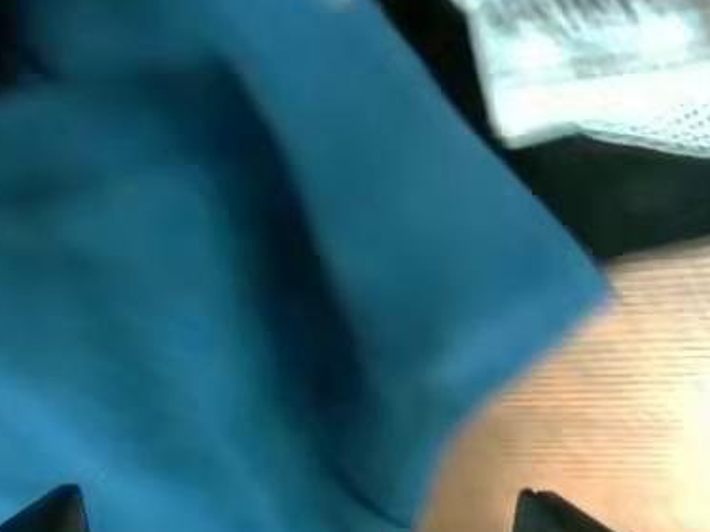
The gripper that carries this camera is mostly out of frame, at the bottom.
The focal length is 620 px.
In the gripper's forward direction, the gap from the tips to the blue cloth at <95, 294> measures 2.6 in.
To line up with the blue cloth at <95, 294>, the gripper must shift left.
